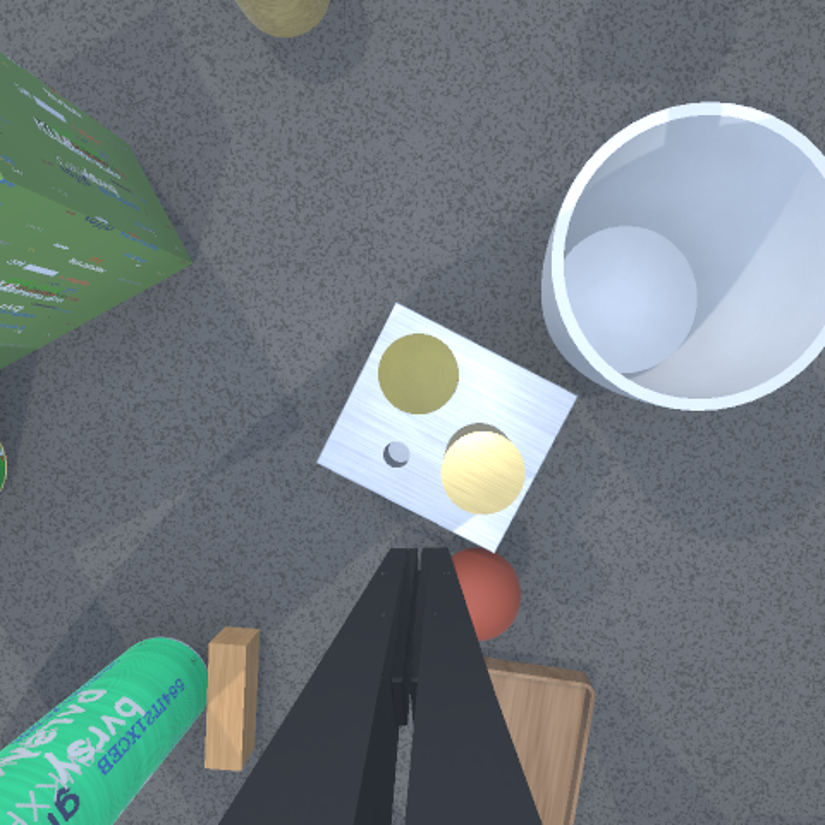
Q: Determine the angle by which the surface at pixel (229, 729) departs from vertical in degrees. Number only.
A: 90
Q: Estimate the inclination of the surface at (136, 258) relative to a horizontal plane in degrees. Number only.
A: 90
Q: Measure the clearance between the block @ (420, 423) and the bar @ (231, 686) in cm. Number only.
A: 11.0
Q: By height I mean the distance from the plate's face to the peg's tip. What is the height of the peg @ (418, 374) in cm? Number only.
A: 1.7
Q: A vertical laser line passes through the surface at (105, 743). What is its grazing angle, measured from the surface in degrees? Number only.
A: 0
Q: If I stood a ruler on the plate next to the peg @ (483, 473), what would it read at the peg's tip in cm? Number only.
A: 3.6
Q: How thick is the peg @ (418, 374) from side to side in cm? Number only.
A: 3.2
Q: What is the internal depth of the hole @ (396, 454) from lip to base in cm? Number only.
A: 1.5
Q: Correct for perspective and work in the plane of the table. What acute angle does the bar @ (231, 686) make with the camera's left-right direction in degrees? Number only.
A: 86
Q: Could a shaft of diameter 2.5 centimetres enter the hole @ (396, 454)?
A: no
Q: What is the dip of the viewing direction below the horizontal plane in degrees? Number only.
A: 83
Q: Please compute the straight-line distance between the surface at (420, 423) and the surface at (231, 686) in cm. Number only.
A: 17.5
